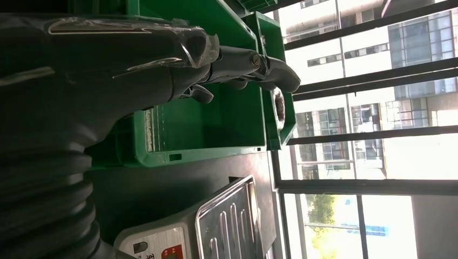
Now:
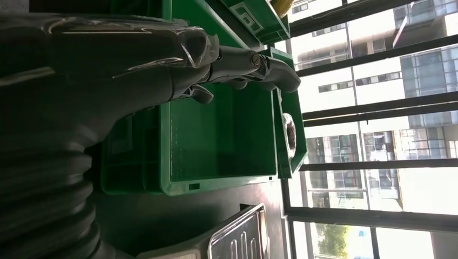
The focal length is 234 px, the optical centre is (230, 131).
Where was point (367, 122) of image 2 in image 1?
[355, 94]
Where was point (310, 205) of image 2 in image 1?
[300, 178]
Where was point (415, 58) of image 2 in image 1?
[403, 28]
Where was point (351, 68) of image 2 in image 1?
[340, 39]
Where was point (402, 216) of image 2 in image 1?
[385, 183]
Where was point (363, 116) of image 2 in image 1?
[351, 88]
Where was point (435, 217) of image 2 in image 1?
[416, 183]
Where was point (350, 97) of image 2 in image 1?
[338, 69]
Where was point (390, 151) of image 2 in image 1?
[376, 123]
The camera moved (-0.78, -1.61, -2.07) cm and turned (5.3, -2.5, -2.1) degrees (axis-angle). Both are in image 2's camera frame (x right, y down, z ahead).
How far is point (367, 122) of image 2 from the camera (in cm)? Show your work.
Match in image 1: (355, 94)
Lens distortion: small
Corrected for the turn = (355, 94) rotated by (-5.3, 2.5, 2.1) degrees = (368, 120)
Parallax in y = 120 − 122 = -2 px, too small to triangulate
Estimated depth ≈ 216.4 cm
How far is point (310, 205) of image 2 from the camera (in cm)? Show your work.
Match in image 1: (300, 178)
Lens distortion: small
Corrected for the turn = (300, 178) rotated by (-5.3, 2.5, 2.1) degrees = (311, 205)
Parallax in x = 311 − 310 = 1 px, too small to triangulate
Estimated depth ≈ 231.7 cm
